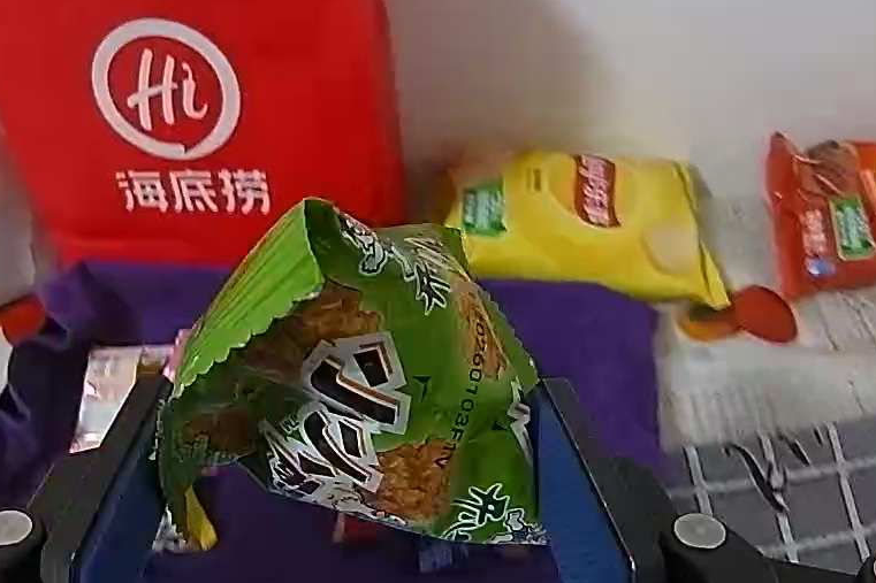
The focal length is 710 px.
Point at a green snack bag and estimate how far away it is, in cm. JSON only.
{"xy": [349, 369], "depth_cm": 10.4}
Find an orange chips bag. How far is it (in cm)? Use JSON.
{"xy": [860, 213], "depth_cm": 38.7}
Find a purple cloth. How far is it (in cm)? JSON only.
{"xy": [304, 582], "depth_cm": 28.9}
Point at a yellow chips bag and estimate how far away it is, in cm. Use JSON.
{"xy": [592, 219], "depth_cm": 41.6}
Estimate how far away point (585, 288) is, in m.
0.382
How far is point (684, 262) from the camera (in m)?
0.397
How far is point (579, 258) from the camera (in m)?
0.401
